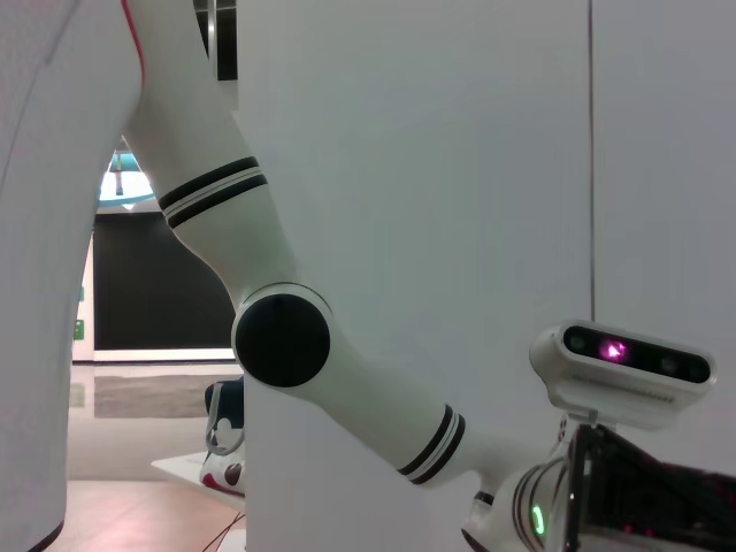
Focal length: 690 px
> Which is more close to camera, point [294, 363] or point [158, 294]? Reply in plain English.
Looking at point [294, 363] and point [158, 294], what sits nearer the lens is point [294, 363].
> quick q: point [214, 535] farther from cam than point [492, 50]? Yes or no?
yes
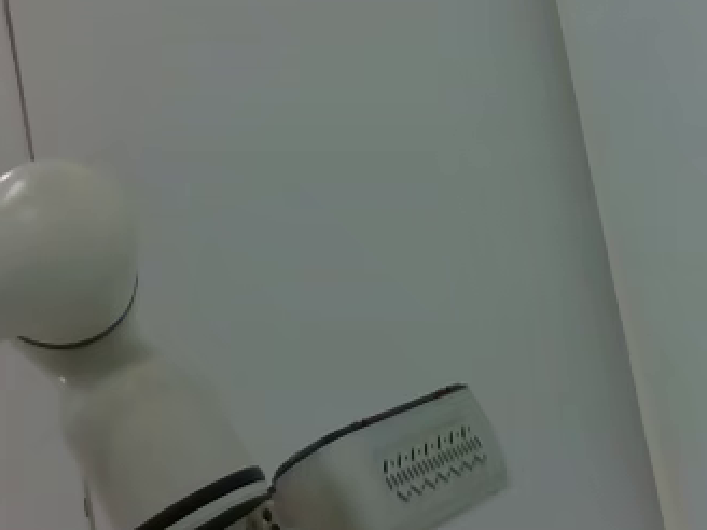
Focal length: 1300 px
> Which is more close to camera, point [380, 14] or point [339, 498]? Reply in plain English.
Looking at point [380, 14] and point [339, 498], what sits nearer the lens is point [339, 498].
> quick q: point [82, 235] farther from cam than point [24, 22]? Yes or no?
no
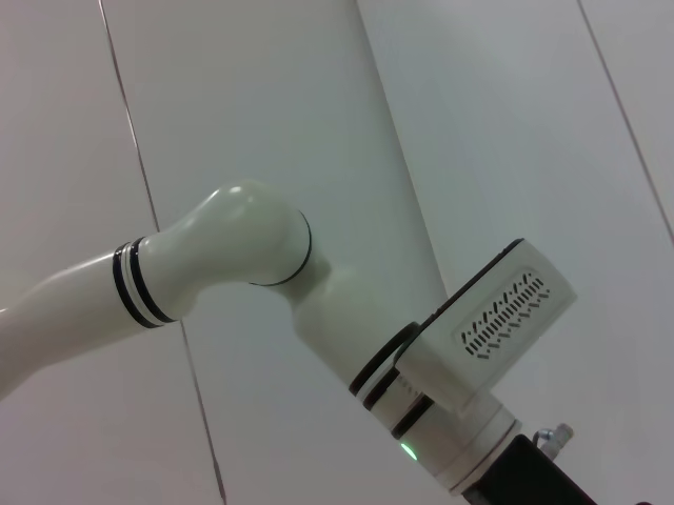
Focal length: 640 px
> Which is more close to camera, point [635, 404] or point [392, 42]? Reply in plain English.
Looking at point [635, 404] and point [392, 42], what sits nearer the lens is point [635, 404].
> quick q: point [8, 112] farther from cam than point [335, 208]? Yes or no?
no
